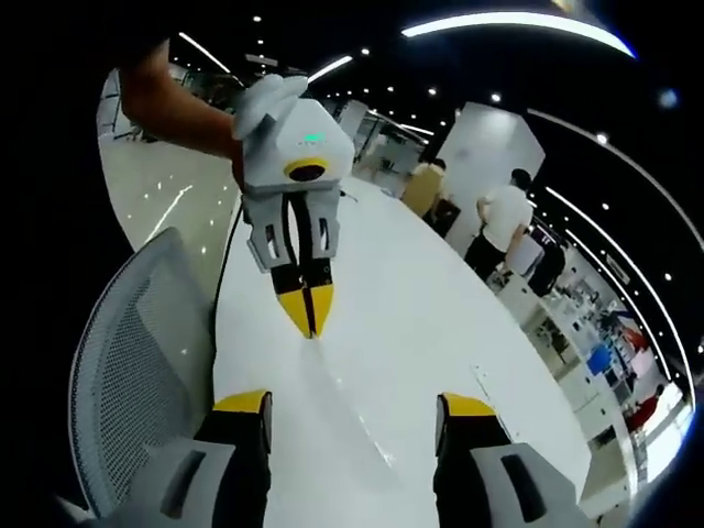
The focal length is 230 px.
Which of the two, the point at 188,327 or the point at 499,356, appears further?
the point at 499,356

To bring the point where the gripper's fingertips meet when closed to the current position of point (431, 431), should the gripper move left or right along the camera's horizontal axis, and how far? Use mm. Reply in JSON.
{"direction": "right", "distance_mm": 128}

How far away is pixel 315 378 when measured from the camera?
1.108 ft

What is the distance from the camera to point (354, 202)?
43.66 inches

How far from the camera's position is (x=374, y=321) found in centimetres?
49.4

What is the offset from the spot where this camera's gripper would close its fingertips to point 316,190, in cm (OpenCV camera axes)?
(-4.3, -13.2, 6.6)

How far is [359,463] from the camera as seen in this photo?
0.830 feet

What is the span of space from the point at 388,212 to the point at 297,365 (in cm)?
102.2

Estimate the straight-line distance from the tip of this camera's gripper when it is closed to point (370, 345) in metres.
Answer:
0.319

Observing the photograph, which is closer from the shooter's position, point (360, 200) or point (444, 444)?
point (444, 444)

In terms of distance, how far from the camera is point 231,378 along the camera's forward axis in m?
0.277

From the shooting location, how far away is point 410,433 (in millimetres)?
317

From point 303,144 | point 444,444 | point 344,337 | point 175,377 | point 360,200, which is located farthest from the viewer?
point 360,200

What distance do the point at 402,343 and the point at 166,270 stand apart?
452 millimetres

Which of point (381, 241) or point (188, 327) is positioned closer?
point (188, 327)

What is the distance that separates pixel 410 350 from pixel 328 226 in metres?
0.363

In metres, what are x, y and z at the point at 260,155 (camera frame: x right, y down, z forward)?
(-0.061, -0.081, 0.130)

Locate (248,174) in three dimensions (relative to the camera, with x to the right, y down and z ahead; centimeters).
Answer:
(-7.4, -7.4, 14.2)

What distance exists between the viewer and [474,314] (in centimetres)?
71.4

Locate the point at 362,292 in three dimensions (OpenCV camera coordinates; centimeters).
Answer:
(2.3, 3.3, 55.3)

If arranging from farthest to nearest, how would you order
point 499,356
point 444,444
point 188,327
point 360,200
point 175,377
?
point 360,200 → point 499,356 → point 188,327 → point 175,377 → point 444,444

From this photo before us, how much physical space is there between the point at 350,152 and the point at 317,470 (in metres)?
0.351

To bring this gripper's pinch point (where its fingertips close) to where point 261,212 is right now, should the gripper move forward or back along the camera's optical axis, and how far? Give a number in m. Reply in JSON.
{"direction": "forward", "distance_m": 0.050}

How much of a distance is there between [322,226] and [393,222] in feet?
3.092

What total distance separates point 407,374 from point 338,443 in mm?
199

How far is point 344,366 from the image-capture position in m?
0.378

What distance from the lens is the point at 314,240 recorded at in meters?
0.200
